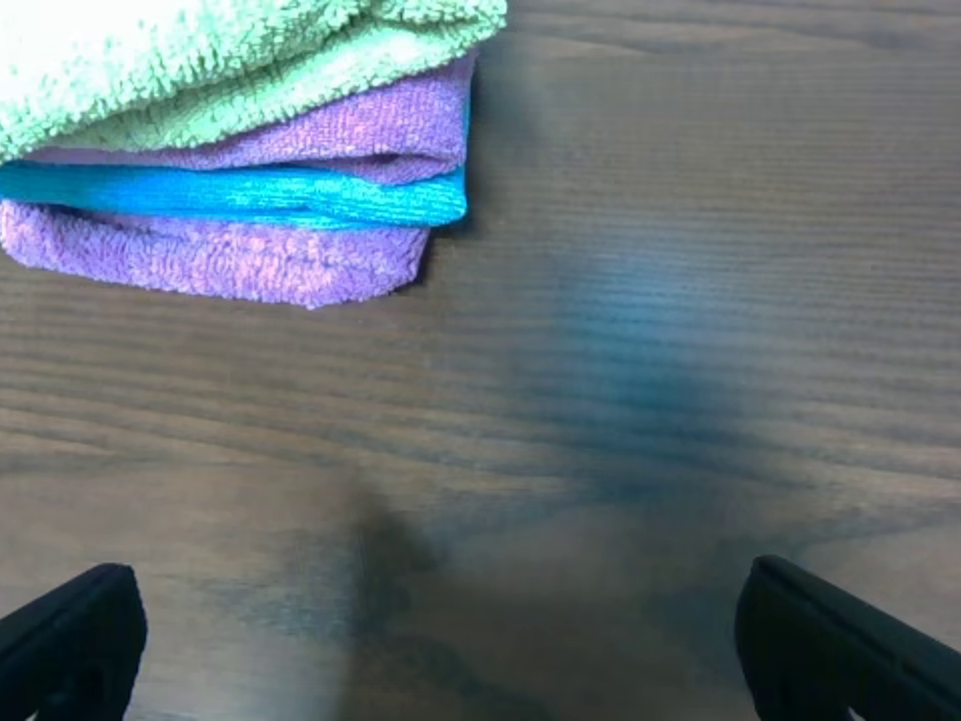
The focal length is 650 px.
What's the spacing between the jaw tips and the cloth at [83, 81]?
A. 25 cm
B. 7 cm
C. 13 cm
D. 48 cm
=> C. 13 cm
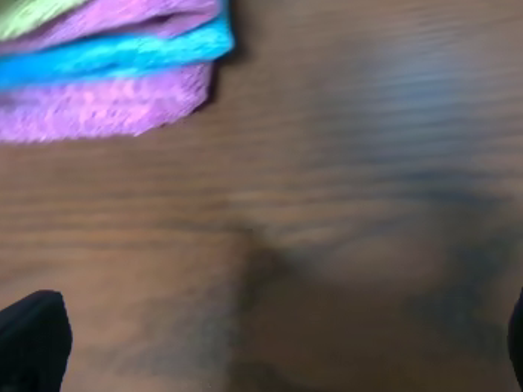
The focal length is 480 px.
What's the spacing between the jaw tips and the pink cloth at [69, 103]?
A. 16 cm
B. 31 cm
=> A. 16 cm
